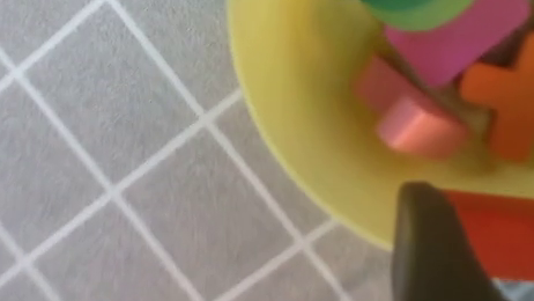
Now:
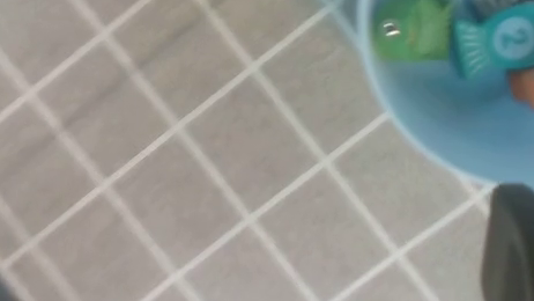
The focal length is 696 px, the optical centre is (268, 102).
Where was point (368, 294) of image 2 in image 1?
out of view
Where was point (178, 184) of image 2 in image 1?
out of view
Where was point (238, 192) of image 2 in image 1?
out of view
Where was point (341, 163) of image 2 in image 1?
out of view
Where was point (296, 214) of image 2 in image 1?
out of view
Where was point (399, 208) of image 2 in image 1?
out of view
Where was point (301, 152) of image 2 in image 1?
out of view
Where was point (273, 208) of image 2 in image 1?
out of view
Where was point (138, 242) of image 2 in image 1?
out of view
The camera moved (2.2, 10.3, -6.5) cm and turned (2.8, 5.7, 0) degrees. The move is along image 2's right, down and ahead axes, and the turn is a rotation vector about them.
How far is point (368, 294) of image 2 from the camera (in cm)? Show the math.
Same point in image 1: out of view, so can't triangulate
Depth ~ 29.2 cm
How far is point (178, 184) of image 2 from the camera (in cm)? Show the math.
Same point in image 1: out of view, so can't triangulate
Depth ~ 29.3 cm
